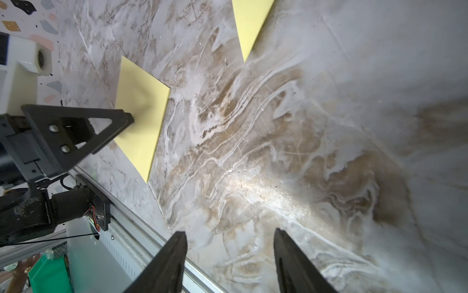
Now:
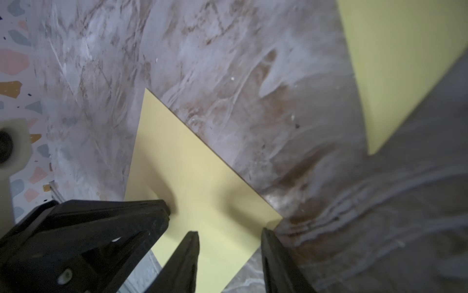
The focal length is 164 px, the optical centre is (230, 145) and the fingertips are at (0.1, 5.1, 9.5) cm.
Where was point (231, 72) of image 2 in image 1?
[199, 40]
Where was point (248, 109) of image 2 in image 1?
[206, 59]
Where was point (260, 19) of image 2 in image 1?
[212, 12]
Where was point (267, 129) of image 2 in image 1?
[215, 68]
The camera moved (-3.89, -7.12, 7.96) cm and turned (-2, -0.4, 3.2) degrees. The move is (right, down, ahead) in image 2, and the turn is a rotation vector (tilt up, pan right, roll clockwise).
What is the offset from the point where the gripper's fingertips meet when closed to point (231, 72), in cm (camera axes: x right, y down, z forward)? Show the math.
In image 1: (199, 40)
Lens distortion: small
With the camera's turn undone = (199, 40) rotated by (2, 0.4, -3.2) degrees = (193, 34)
Parallax in x = 193 − 231 = -38 px
Pixels from centre = 193 − 230 = -37 px
Depth = (focal length × move right − pixels from centre × move ahead) ÷ parallax = (164 × (-3.89) − (-37) × 7.96) ÷ (-38) = (-637.96 − (-294.52)) ÷ (-38) = -343.44 ÷ (-38) = 9.0 cm
Right of the camera ≈ 0.0 cm
Down from the camera ≈ -3.8 cm
Offset = (right, down, depth) − fingertips = (0.0, -3.8, 9.0) − (0.1, 5.1, 9.5) = (-0.1, -8.9, -0.5) cm
Between the fingers? no
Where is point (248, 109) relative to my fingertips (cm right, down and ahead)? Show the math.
In image 1: (206, 59)
Lens distortion: small, but non-square pixels can throw off triangulation
Depth ≈ 9.2 cm
Right of the camera = (x − centre x) × depth ÷ focal length = (248 − 230) × 9.2 ÷ 164 = 1.0 cm
Down from the camera = (y − centre y) × depth ÷ focal length = (109 − 145) × 9.2 ÷ 164 = -2.0 cm
Offset = (right, down, depth) − fingertips = (1.0, -2.0, 9.2) − (0.1, 5.1, 9.5) = (0.9, -7.1, -0.3) cm
Between the fingers? no
